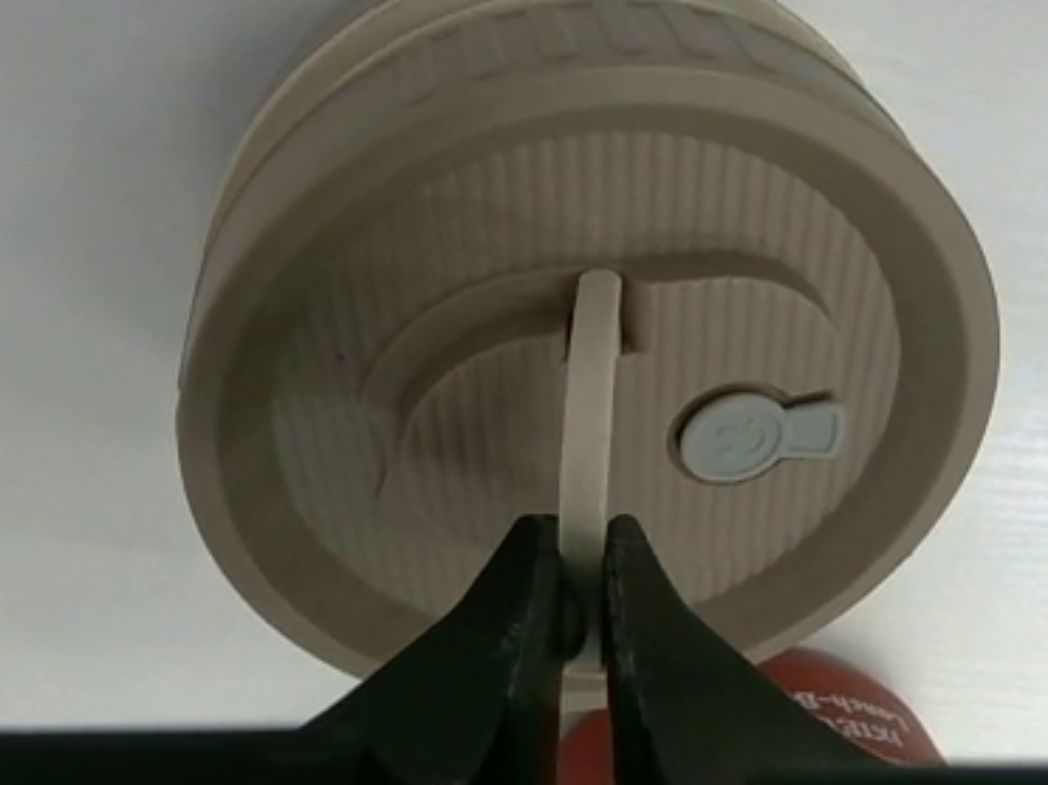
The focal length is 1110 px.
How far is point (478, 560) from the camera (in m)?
0.160
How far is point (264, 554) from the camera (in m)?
0.148
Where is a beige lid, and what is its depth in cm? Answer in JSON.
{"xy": [552, 108], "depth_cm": 11.9}
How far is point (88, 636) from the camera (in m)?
0.238
